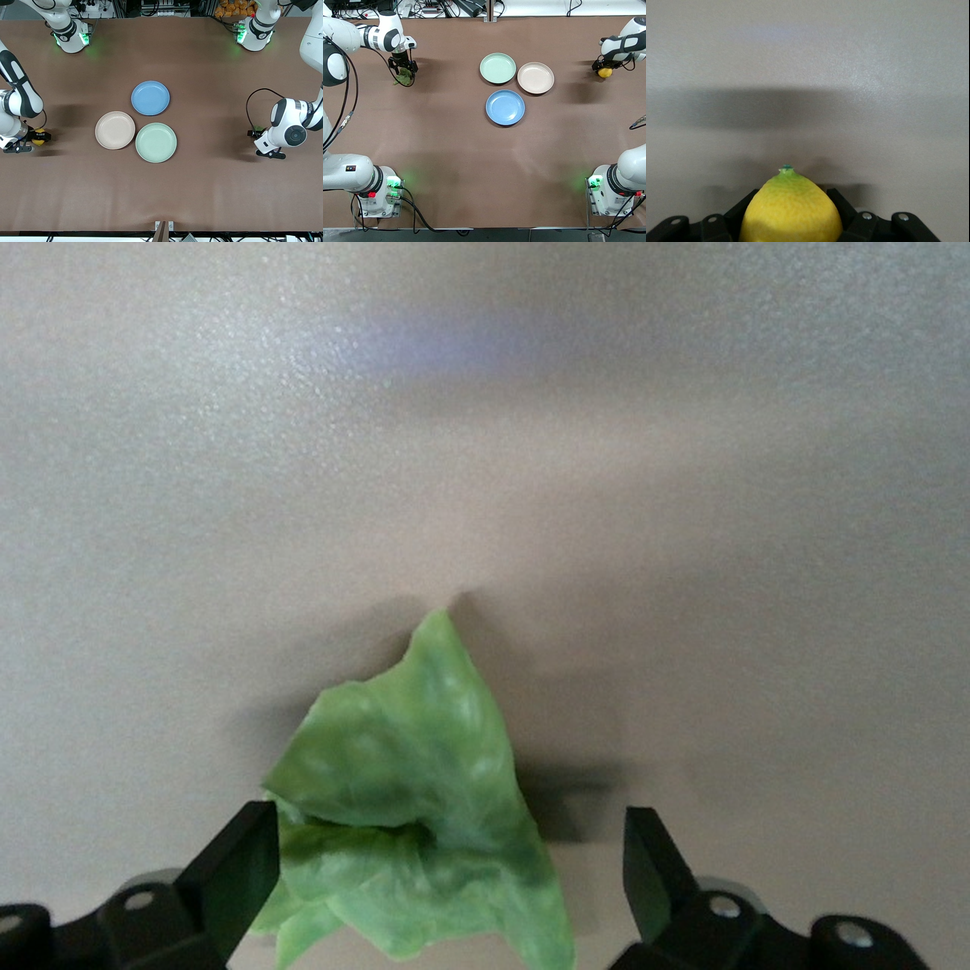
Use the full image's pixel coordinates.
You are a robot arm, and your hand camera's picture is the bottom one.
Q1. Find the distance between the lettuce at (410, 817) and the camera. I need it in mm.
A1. 143

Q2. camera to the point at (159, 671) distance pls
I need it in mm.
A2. 146

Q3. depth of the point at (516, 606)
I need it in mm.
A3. 133

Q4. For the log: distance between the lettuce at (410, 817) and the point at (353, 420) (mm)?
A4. 92

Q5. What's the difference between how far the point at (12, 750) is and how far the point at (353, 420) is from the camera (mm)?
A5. 42

